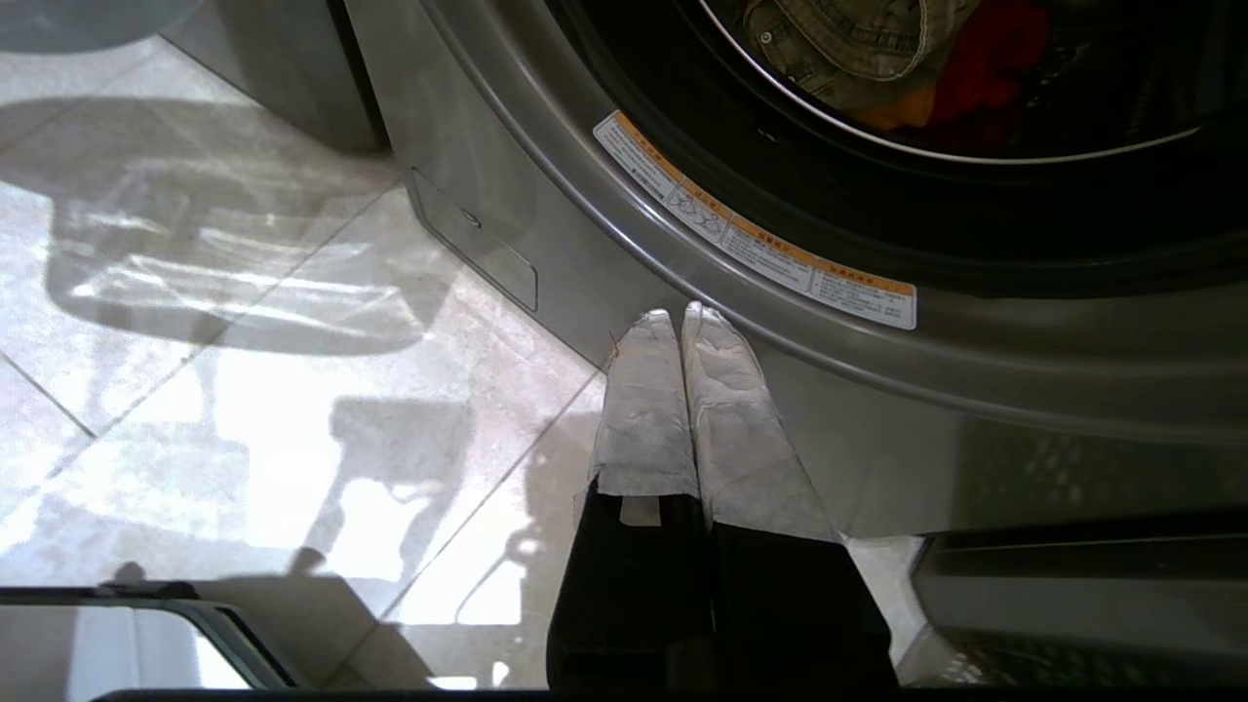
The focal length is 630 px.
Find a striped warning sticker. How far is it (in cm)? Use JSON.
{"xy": [760, 235], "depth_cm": 41.7}
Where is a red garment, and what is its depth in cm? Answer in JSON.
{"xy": [994, 59], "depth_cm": 50.5}
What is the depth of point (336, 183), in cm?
75.9
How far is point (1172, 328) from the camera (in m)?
0.281
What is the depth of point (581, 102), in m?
0.423
